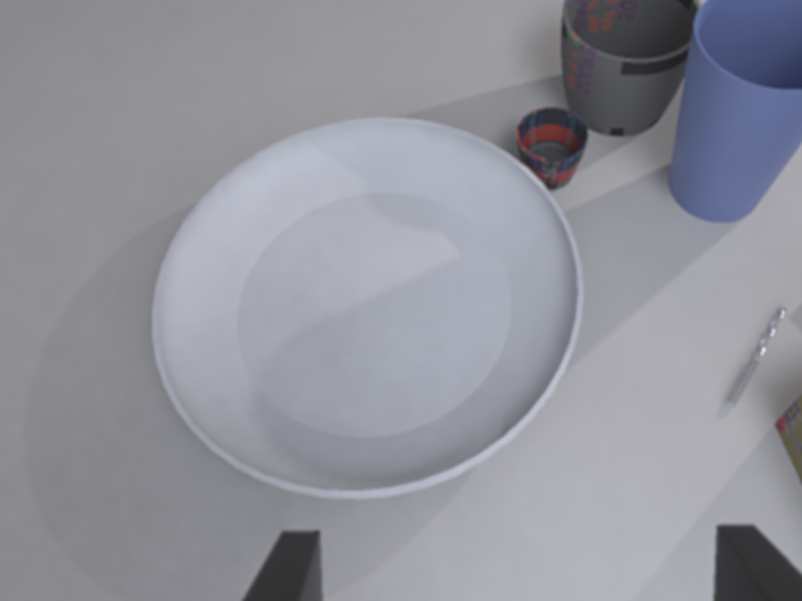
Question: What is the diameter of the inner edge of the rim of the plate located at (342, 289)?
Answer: 24.6 cm.

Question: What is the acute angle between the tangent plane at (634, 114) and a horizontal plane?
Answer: 81 degrees.

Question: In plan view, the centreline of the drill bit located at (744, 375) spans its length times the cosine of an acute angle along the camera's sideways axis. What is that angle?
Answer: 52 degrees.

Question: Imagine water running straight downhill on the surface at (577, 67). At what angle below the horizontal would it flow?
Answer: 86 degrees.

